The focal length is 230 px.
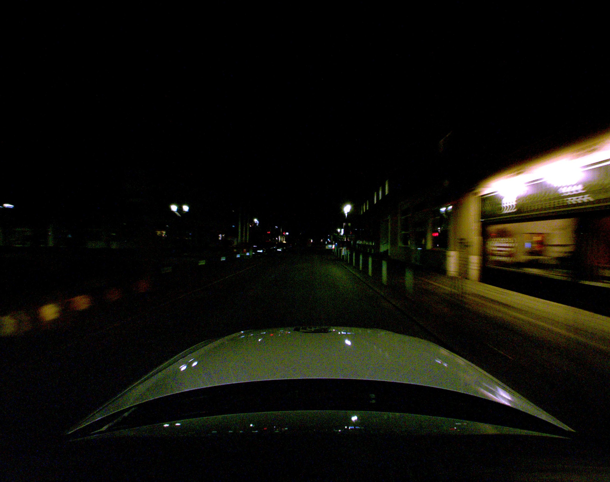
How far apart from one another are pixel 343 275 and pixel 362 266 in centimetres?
393

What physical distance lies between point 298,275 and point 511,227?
8081 millimetres

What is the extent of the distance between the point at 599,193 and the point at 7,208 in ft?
105

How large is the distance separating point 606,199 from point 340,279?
6989 millimetres

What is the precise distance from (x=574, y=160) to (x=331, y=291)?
6542 millimetres

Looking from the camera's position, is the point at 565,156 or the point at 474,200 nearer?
the point at 565,156

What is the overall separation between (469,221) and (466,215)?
31cm

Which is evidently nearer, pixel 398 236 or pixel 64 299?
pixel 64 299

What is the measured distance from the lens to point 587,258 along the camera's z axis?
487cm

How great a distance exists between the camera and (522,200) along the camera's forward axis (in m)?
6.19

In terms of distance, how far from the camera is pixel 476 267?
850 centimetres

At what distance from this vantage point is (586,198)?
183 inches

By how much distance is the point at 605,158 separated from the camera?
15.1 feet

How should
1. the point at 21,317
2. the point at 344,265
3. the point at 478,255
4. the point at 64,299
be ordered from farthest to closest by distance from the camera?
the point at 344,265
the point at 478,255
the point at 64,299
the point at 21,317

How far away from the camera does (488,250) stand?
8.07 m

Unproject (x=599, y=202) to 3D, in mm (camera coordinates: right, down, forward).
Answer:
(5683, -707, 4476)

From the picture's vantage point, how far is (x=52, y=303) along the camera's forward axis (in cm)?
462

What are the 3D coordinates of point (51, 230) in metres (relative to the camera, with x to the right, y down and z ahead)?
(-30.54, -1.05, 27.03)

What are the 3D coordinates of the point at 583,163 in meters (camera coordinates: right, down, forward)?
(6.00, -1.64, 5.00)

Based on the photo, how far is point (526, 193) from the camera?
239 inches

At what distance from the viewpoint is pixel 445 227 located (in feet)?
36.2

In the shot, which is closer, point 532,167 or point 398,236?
point 532,167

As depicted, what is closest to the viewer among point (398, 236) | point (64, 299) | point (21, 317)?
point (21, 317)
